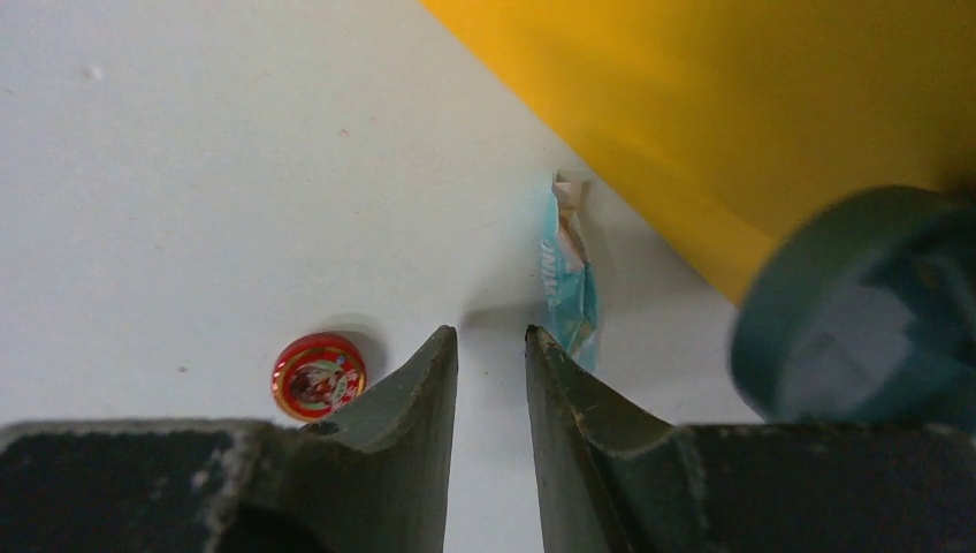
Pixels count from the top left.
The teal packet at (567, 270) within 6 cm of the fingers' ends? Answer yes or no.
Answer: yes
